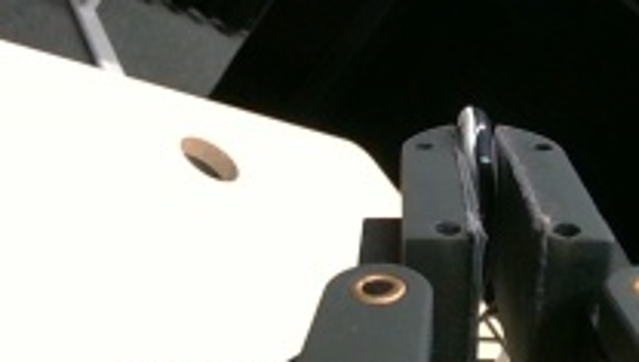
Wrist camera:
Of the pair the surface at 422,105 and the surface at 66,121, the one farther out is the surface at 422,105.
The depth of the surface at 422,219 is 0.083 metres.
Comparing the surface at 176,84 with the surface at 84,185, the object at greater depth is the surface at 176,84.
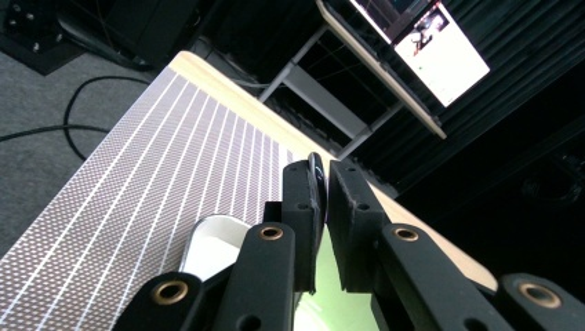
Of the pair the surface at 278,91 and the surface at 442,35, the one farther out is the surface at 278,91.
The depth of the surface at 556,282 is 1.236 metres.
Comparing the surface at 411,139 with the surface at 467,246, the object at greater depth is the surface at 411,139.
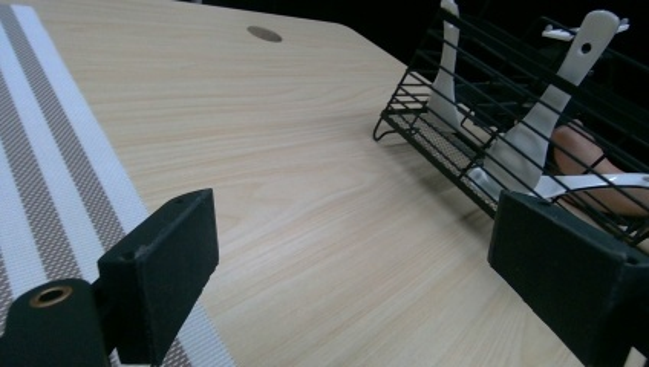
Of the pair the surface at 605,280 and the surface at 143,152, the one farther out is the surface at 143,152.
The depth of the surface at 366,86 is 0.443 metres.
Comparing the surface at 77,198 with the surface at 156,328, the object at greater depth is the surface at 77,198.
